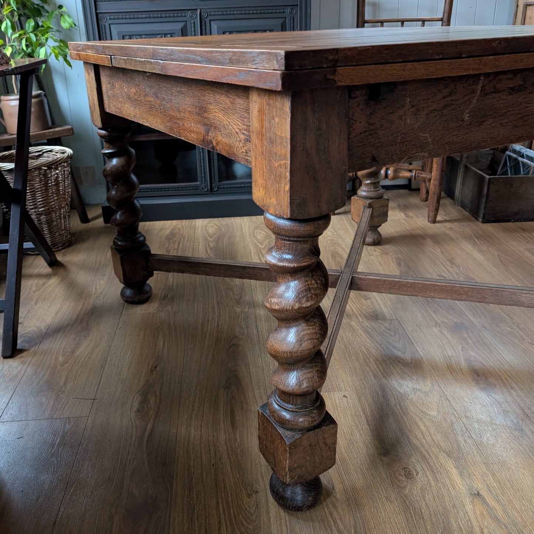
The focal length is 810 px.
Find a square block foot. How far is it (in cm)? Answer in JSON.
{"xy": [297, 447], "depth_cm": 134.4}
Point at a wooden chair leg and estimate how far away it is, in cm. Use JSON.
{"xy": [435, 189], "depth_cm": 270.7}
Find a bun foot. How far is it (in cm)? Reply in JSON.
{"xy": [296, 493], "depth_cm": 140.3}
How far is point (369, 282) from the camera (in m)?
1.887
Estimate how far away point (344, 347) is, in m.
1.885
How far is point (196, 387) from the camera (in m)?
1.736
